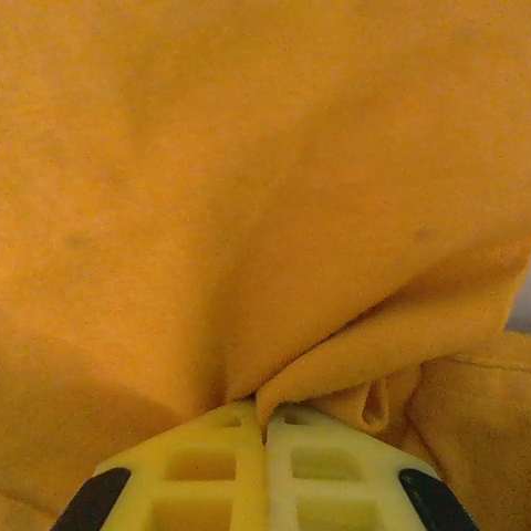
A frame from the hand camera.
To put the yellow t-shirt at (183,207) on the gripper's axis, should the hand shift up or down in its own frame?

up

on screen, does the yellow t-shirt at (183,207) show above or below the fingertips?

above

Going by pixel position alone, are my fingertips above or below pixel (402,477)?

above

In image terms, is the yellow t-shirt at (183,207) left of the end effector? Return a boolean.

true

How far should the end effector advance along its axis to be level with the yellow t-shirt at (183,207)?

16 millimetres

